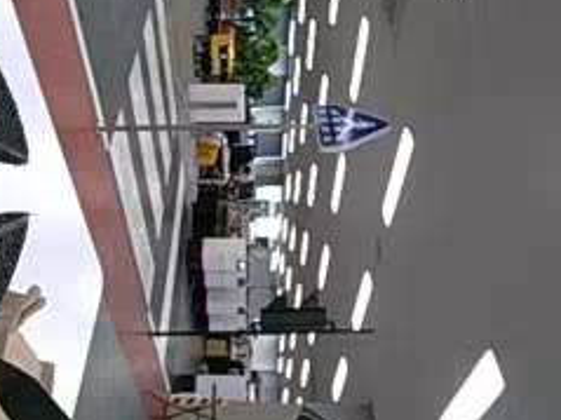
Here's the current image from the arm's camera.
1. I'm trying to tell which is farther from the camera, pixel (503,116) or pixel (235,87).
Pixel (235,87).
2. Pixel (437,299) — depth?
15.0ft.
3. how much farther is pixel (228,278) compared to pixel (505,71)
18.0ft.
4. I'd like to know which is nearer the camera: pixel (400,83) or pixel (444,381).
Pixel (444,381).
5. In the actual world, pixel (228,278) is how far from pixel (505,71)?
20.7ft.
